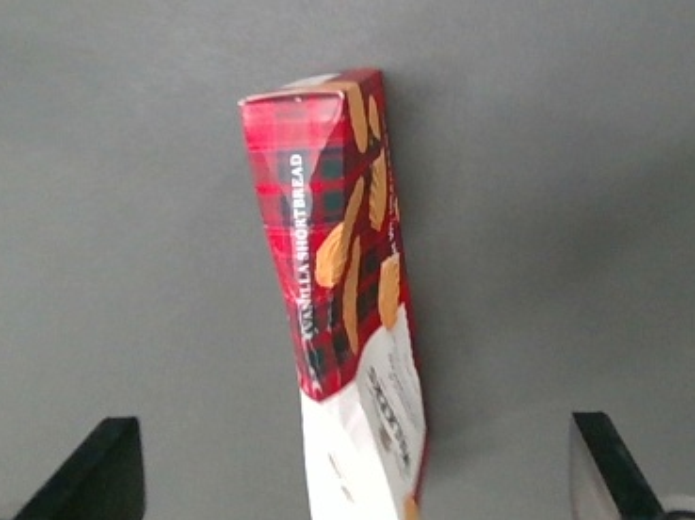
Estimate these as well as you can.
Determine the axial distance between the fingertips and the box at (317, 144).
~127 millimeters
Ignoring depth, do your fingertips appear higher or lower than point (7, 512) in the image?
higher
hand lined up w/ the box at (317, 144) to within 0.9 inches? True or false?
false
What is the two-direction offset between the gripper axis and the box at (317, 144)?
21 millimeters left; 49 millimeters up
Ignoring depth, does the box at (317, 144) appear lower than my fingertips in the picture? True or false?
false
